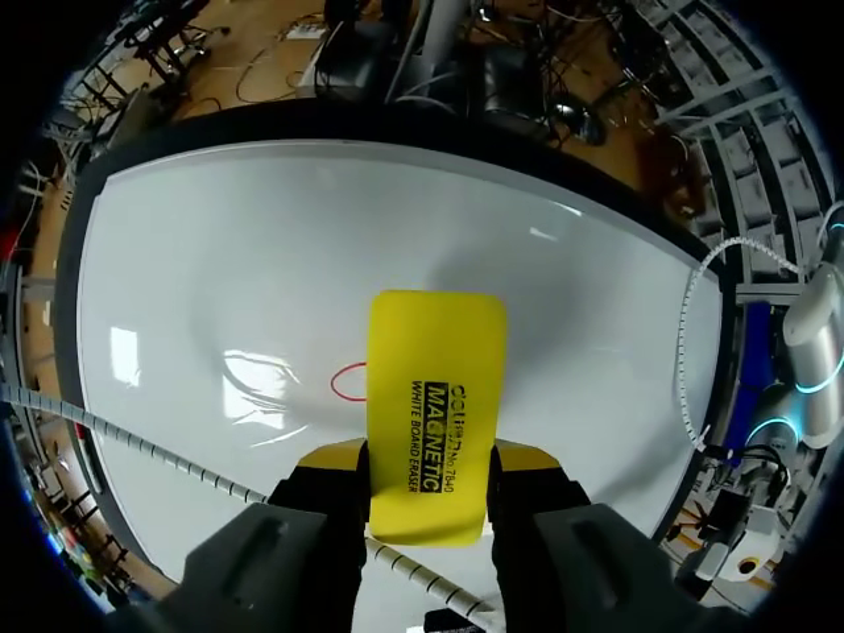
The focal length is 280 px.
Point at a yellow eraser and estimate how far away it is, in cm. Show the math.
Position in the image: (438, 343)
Edges: (366, 415), (496, 421)
Size in pixels = sqrt((496 - 366)**2 + (421 - 415)**2) = 130 px
Real size ~ 4.3 cm
Distance from the camera = focal length * real size / size in pixels = 280 * 4.3 / 130 = 9.3 cm
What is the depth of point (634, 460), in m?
0.230
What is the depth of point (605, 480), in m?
0.222
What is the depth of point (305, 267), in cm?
16.6
